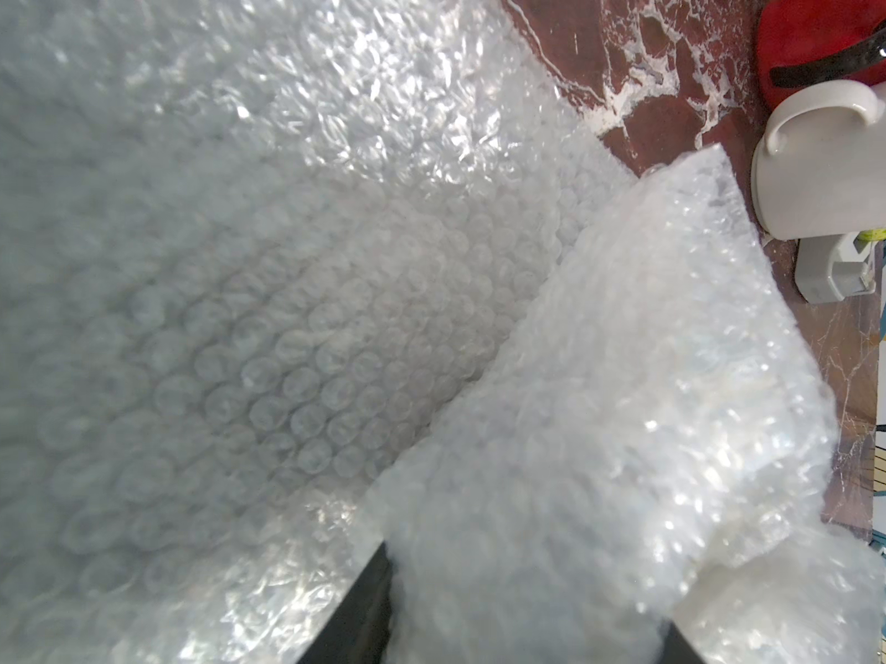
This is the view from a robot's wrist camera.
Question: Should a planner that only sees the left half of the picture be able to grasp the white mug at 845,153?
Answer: No

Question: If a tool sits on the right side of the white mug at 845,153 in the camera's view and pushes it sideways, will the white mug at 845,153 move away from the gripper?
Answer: No

